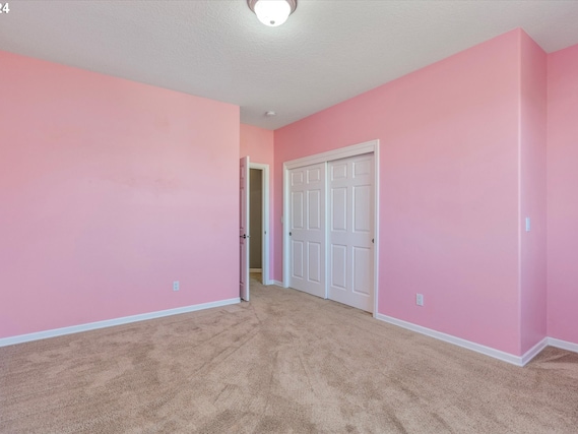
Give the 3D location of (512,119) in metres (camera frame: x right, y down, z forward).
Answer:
(1.82, -0.79, 2.46)

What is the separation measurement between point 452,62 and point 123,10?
2.82 m

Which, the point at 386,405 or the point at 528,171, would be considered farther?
the point at 528,171

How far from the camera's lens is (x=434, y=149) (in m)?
3.00

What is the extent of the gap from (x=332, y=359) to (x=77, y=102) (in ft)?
11.4

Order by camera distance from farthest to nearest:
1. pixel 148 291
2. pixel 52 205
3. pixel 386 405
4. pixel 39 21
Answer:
pixel 148 291
pixel 52 205
pixel 39 21
pixel 386 405

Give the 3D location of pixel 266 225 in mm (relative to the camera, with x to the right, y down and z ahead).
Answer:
(-389, 143, 5249)

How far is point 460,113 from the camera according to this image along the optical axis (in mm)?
2794

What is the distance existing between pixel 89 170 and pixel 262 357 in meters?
2.56

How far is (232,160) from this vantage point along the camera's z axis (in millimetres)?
4128

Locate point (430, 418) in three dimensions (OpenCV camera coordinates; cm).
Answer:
(83, 118, 177)

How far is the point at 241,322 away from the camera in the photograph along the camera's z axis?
11.0 ft

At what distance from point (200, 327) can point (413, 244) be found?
2415 millimetres

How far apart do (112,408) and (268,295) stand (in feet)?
9.11

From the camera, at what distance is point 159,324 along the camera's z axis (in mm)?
3290

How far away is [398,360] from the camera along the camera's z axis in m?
2.49

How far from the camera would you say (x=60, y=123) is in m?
3.00

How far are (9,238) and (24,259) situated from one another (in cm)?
23

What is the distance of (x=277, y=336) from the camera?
9.69 ft

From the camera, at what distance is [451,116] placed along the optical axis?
2860mm

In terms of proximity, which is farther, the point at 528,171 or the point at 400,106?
the point at 400,106

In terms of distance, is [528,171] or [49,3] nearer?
[49,3]

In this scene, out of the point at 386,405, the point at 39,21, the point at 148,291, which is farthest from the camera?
the point at 148,291
